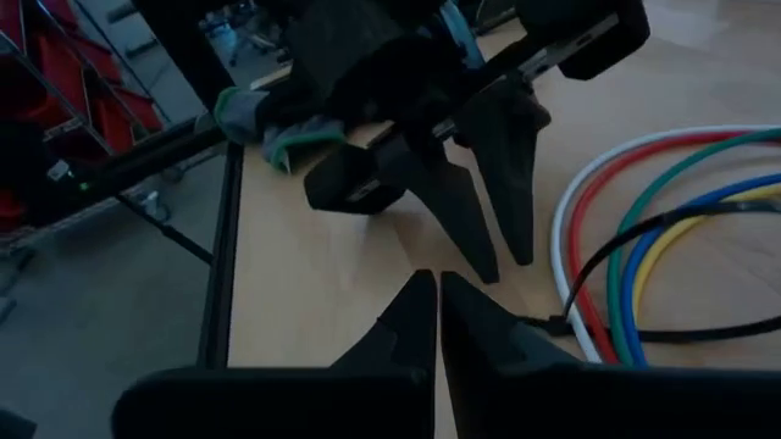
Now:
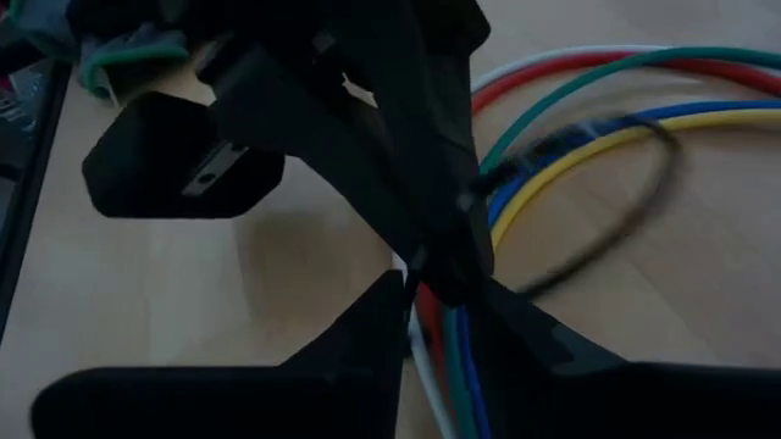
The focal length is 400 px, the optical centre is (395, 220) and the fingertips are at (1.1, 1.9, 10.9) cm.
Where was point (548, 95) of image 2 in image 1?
[671, 165]
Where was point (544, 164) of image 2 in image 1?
[673, 221]
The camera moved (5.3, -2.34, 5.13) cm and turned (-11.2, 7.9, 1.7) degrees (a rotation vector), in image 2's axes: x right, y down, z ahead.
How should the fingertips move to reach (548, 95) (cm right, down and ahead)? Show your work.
Same point in image 1: (671, 165)
Lens distortion: small
With the camera's turn undone = (671, 165) rotated by (11.2, -7.9, -1.7) degrees = (604, 83)
Disparity in x = 604 - 548 = 56 px
Pixels from centre = 604 - 395 = 209 px
Depth = (focal length × move right - pixels from centre × move ahead) / disparity = (400 × 5.3 - 209 × 5.13) / 56 = (2120 - 1072.17) / 56 = 1047.83 / 56 = 18.7 cm
Right of the camera = (x - centre x) × depth / focal length = (548 - 395) × 18.7 / 400 = 7.2 cm
Down from the camera = (y - centre y) × depth / focal length = (95 - 220) × 18.7 / 400 = -5.8 cm
Offset = (right, down, depth) - fingertips = (7.2, -5.8, 18.7) - (1.1, 1.9, 10.9) = (6.1, -7.7, 7.8) cm
Is that point where the fingertips would close? no
